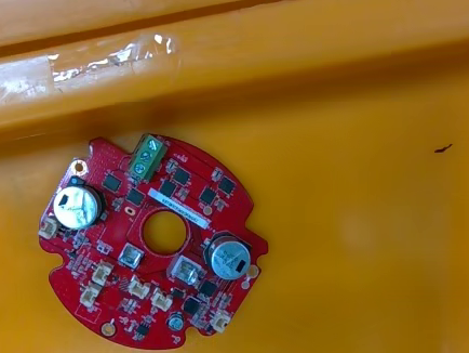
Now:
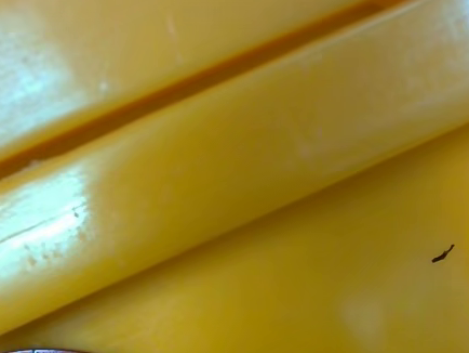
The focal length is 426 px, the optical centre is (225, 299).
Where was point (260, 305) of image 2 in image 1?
[317, 149]
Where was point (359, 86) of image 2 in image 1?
[430, 2]
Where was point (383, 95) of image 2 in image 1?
[439, 10]
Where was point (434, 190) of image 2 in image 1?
[452, 100]
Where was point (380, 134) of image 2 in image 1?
[432, 29]
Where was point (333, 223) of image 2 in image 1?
[380, 105]
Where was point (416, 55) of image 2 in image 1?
out of view
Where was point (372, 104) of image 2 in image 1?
[433, 13]
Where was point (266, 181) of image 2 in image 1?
[376, 37]
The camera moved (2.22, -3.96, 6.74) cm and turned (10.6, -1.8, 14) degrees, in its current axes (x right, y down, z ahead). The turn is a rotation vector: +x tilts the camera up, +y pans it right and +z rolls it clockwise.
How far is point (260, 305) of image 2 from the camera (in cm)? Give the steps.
In image 1: (317, 149)
Lens distortion: small
With the camera's turn undone = (317, 149) rotated by (-10.6, 1.8, -14) degrees = (298, 213)
Parallax in y = 213 - 305 = -92 px
Pixels from centre = 213 - 299 = -86 px
Depth = (focal length · move down - pixels from centre · move ahead) / parallax = (426 · (-3.96) - (-86) · 6.74) / (-92) = (-1686.96 - (-579.64)) / (-92) = -1107.32 / (-92) = 12.0 cm
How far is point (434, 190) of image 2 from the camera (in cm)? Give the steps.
In image 1: (452, 100)
Lens distortion: small
With the camera's turn undone = (452, 100) rotated by (-10.6, 1.8, -14) degrees = (409, 140)
Parallax in y = 140 - 190 = -50 px
Pixels from centre = 140 - 299 = -159 px
Depth = (focal length · move down - pixels from centre · move ahead) / parallax = (426 · (-3.96) - (-159) · 6.74) / (-50) = (-1686.96 - (-1071.66)) / (-50) = -615.3 / (-50) = 12.3 cm
